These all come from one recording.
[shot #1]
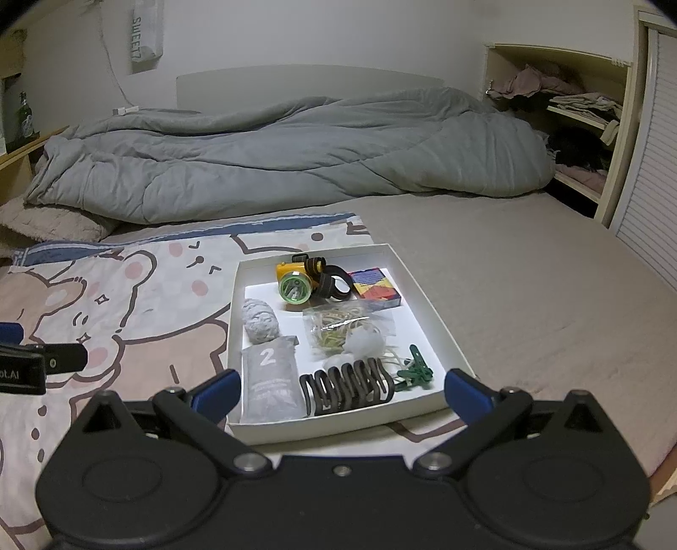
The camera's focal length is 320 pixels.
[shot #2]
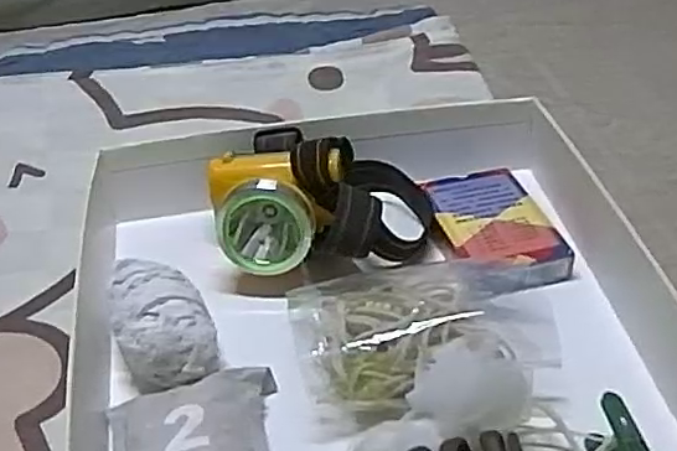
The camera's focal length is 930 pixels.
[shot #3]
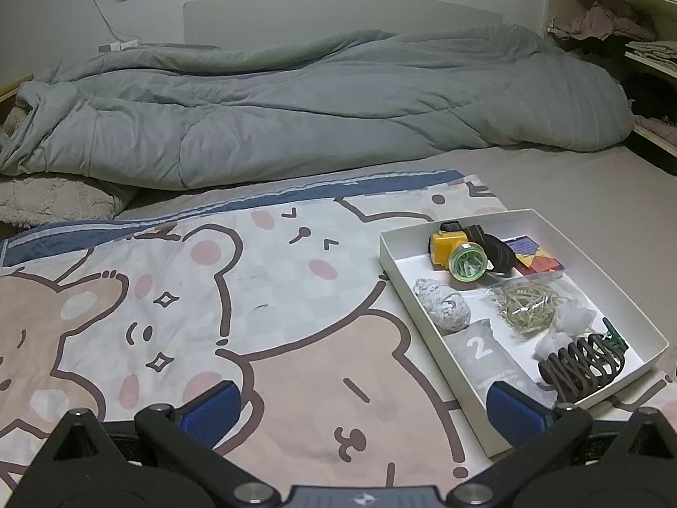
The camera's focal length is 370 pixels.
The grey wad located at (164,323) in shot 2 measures 4.7 centimetres across.
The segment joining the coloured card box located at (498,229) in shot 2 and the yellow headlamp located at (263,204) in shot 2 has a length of 13.0 centimetres.
